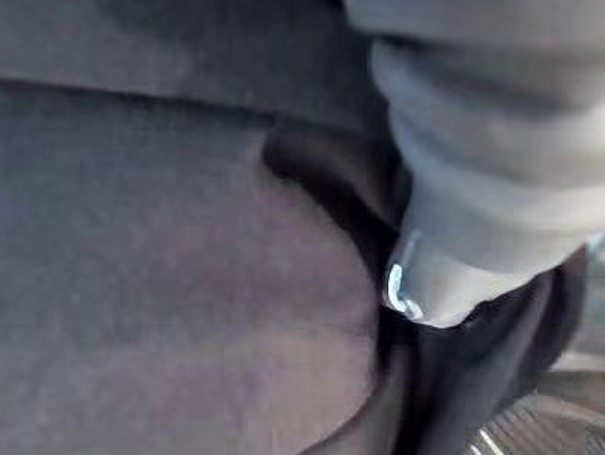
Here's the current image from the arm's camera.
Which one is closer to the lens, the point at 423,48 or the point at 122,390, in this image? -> The point at 423,48 is nearer the lens.
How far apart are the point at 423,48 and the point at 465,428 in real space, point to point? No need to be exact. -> Best guess: 87 mm.
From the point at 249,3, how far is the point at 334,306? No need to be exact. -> The distance is about 55 mm.
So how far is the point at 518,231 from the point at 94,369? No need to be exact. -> I'd say 71 mm.
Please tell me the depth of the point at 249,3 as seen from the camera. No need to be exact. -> The depth is 81 mm.
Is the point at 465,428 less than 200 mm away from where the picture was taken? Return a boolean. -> True
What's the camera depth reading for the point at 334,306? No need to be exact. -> Estimated at 85 mm.
